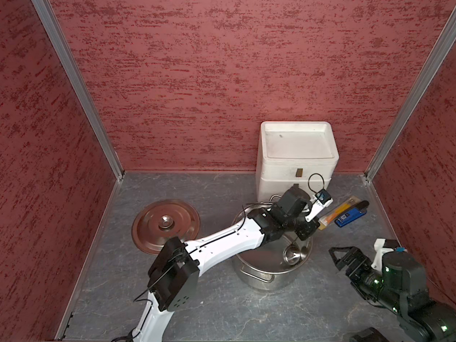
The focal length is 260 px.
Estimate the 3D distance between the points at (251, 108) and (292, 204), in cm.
52.8
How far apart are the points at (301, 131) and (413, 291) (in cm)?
71.7
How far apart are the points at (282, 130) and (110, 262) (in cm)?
82.0
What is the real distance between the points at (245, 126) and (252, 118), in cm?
4.2
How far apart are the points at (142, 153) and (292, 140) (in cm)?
66.1
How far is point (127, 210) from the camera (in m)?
1.097
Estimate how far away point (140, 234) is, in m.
1.023
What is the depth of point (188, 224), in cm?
104.6
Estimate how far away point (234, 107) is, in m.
1.004
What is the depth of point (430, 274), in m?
0.897
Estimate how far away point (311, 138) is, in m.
1.022
